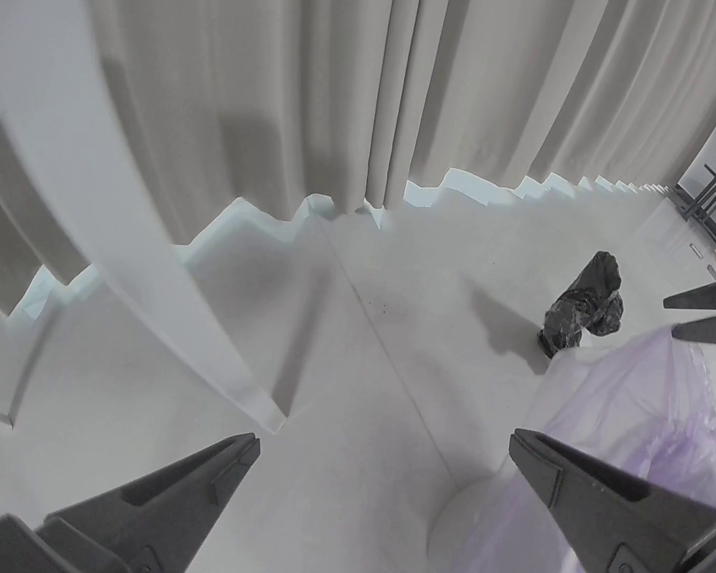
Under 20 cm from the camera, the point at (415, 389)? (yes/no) No
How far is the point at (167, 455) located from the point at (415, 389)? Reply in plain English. They're about 33.9 cm apart.
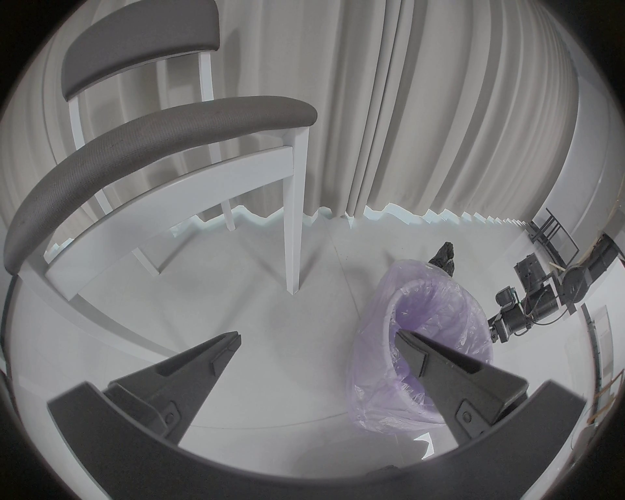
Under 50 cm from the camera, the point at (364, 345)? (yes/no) Yes
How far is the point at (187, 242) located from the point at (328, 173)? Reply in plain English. They're about 62.5 cm apart.
